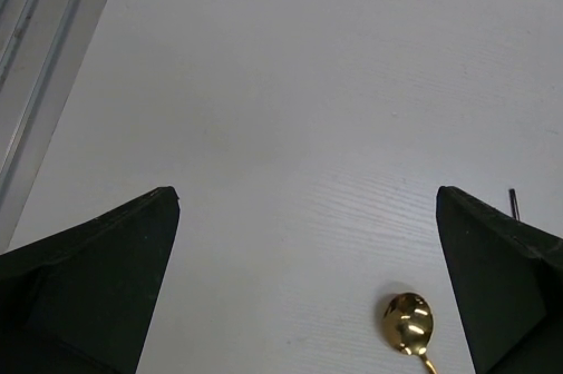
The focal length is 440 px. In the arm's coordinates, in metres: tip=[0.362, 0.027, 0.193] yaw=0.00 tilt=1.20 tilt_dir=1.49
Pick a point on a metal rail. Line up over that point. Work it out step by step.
Metal rail: pixel (17, 76)
Where the gripper would land: (265, 243)
Error right in the picture ≈ -0.192 m
Error up in the picture ≈ 0.124 m
Picture right, in the arm's axes = (cos(yaw), sin(yaw)) = (cos(0.00), sin(0.00)) = (1.000, 0.000)
Picture up, in the arm's axes = (-sin(yaw), cos(yaw)) = (0.000, 1.000)
Move = error right × picture right + error up × picture up = -0.192 × (1.000, 0.000) + 0.124 × (0.000, 1.000) = (-0.192, 0.124) m
Target = tip + move = (0.362, 0.027) + (-0.192, 0.124) = (0.170, 0.151) m
Length of the move = √((-0.192)² + 0.124²) = 0.229 m
Lined up before moving (within 0.02 m)? 0.229 ≥ 0.02, so no
